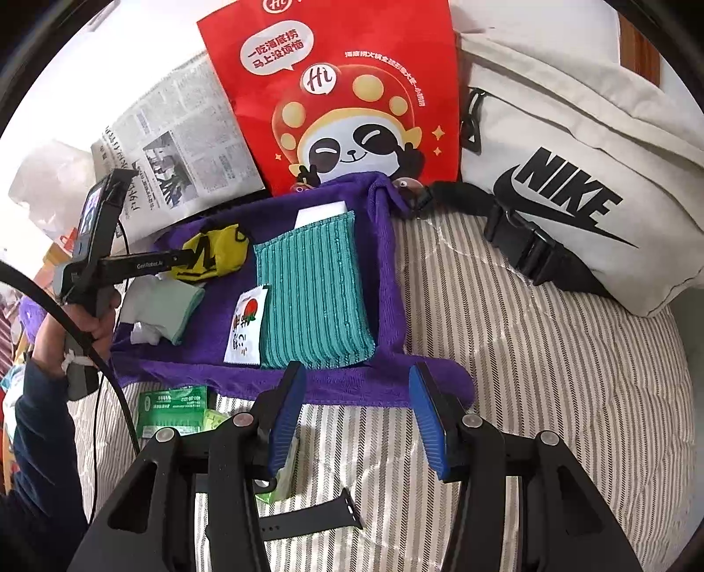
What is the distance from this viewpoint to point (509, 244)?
0.693 ft

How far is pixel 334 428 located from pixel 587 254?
251mm

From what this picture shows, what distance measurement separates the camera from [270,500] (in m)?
0.135

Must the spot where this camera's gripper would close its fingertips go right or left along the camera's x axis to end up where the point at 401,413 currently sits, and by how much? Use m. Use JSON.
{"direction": "right", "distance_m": 0.029}

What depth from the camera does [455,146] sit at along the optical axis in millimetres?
232

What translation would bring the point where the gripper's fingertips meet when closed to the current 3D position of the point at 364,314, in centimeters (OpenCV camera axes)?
(0.4, -2.7, 4.7)

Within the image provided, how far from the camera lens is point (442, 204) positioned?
0.901 feet

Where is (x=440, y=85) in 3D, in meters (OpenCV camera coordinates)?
(0.075, -0.193, 0.180)

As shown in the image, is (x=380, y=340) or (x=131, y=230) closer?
(x=380, y=340)

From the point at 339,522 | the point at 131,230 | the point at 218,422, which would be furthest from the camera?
the point at 131,230

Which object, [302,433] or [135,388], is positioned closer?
[302,433]

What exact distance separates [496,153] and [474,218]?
0.259ft

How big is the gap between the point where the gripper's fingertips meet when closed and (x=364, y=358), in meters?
0.037

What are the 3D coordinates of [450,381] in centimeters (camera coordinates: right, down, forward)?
(5.8, 5.1, 15.5)

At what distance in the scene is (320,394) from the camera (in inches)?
6.93

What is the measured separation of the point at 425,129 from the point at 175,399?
36.0 centimetres

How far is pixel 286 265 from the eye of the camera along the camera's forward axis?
0.678 feet

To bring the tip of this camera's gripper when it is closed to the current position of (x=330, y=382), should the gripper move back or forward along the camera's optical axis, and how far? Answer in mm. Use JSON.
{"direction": "forward", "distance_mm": 34}

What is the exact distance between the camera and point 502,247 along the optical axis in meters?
0.220

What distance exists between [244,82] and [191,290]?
0.229m

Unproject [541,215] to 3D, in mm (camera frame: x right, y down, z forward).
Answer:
(163, -74, 190)

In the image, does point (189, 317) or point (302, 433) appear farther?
point (189, 317)

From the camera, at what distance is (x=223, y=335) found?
23.7 centimetres

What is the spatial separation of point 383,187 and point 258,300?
0.528 ft

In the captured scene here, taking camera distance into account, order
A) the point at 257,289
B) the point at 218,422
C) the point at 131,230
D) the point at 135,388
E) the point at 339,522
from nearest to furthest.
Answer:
the point at 339,522
the point at 218,422
the point at 257,289
the point at 135,388
the point at 131,230

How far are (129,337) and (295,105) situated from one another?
325mm

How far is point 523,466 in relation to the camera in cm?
6.1
